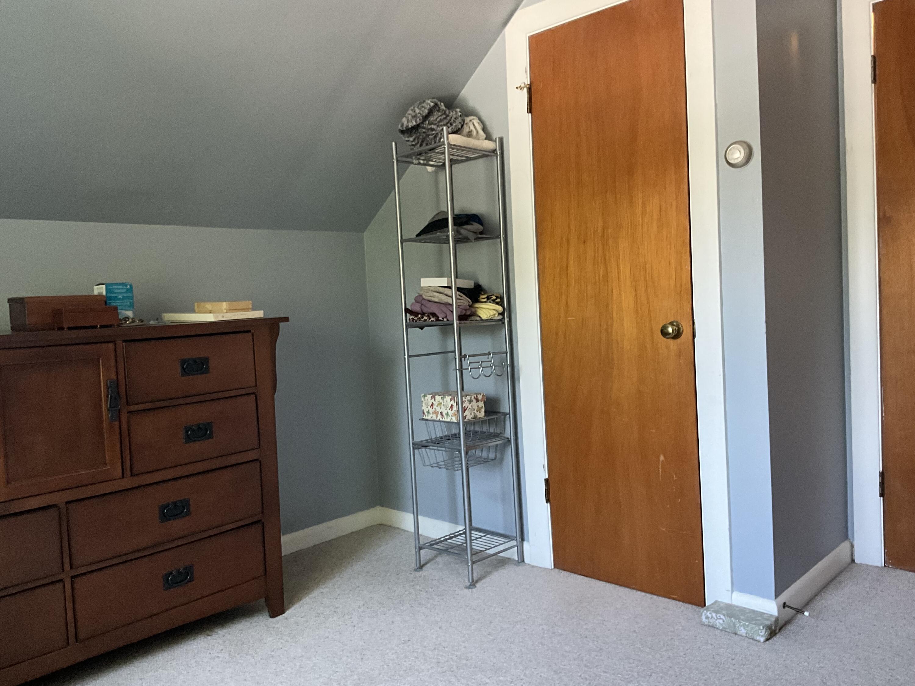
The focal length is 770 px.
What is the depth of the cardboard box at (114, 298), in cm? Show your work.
Endpoints: (93, 293), (133, 293)
Actual size ≈ 13.1 cm
Size in the image = 133 − 93 = 40 px
Depth = focal length × actual size ÷ size in the image = 770 × 13.1 ÷ 40 = 252.2 cm
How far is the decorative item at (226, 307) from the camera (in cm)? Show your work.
Endpoints: (194, 308), (252, 306)
Actual size ≈ 20.7 cm
Size in the image = √((252 − 194)² + (308 − 306)²) = 58 px
Depth = focal length × actual size ÷ size in the image = 770 × 20.7 ÷ 58 = 274.8 cm
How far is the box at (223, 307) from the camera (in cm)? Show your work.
Endpoints: (194, 308), (252, 306)
Actual size ≈ 20.7 cm
Size in the image = √((252 − 194)² + (308 − 306)²) = 58 px
Depth = focal length × actual size ÷ size in the image = 770 × 20.7 ÷ 58 = 274.8 cm
